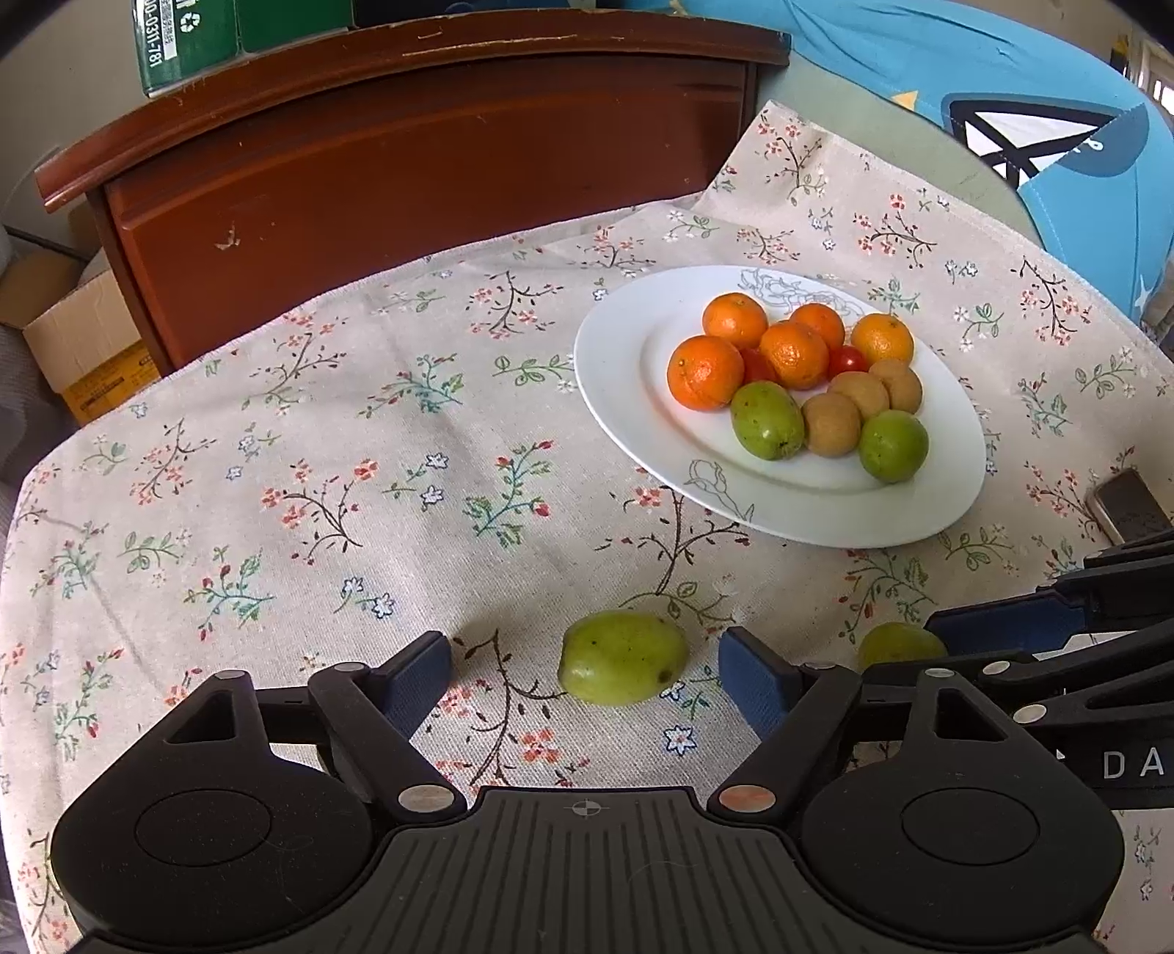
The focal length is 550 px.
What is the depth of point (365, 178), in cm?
25.1
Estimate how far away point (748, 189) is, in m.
0.351
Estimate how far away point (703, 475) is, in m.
0.197
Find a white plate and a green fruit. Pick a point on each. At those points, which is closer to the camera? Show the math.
White plate: at (805, 498), depth ≈ 19.4 cm
Green fruit: at (621, 657), depth ≈ 14.3 cm
Compare the depths: 14.3 < 19.4
Closer to the camera: green fruit
